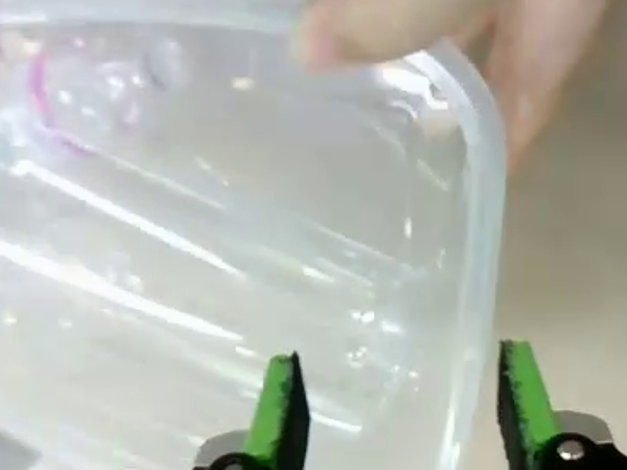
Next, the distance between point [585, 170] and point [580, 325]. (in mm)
Roughly 100 millimeters.
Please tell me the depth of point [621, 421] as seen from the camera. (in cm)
Roughly 36.3 centimeters.
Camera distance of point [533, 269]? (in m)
Roughly 0.345 meters.
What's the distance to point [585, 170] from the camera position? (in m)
Roughly 0.310 meters.
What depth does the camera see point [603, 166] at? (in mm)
Roughly 304 millimeters.
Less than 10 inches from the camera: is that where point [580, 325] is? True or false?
False.
